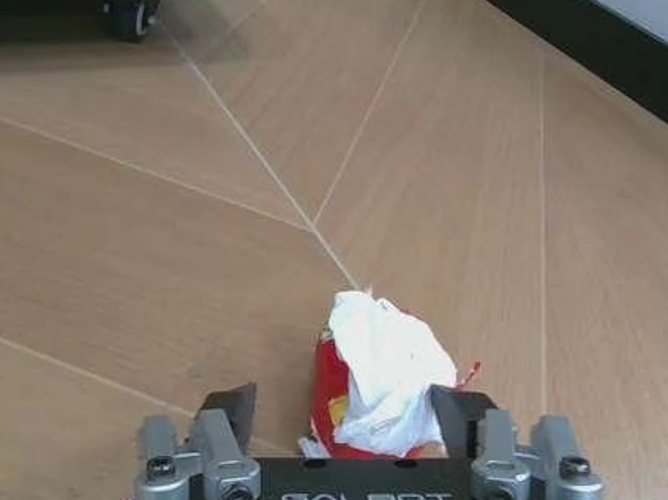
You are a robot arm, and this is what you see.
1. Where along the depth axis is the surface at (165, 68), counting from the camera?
I'd say 0.460 m.
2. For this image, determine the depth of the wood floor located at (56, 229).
0.314 m.
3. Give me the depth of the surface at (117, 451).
The camera is 0.236 m from the surface at (117, 451).
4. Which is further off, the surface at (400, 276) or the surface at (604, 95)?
The surface at (604, 95) is deeper.
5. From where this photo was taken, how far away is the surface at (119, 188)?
Maybe 0.349 m.
